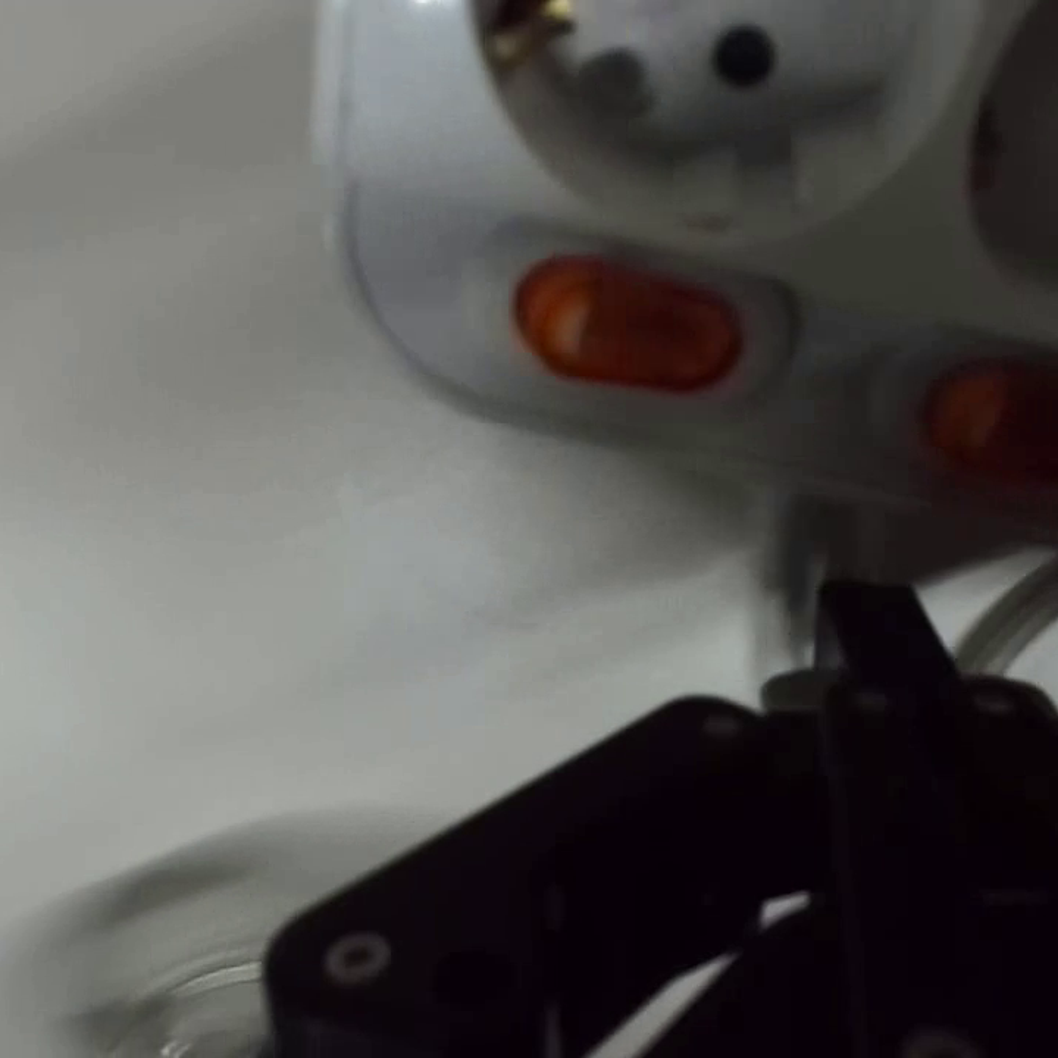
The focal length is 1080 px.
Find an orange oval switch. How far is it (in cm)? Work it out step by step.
Position in the image: (628, 325)
Endpoints: (612, 385), (642, 268)
Span in pixels = √((642 - 612)² + (385 - 268)²) = 121 px
Actual span ≈ 1.3 cm
Depth = focal length × actual span / span in pixels = 1080 × 1.3 / 121 = 11.6 cm
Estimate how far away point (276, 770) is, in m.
0.194
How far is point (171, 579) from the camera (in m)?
0.178
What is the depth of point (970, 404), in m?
0.116
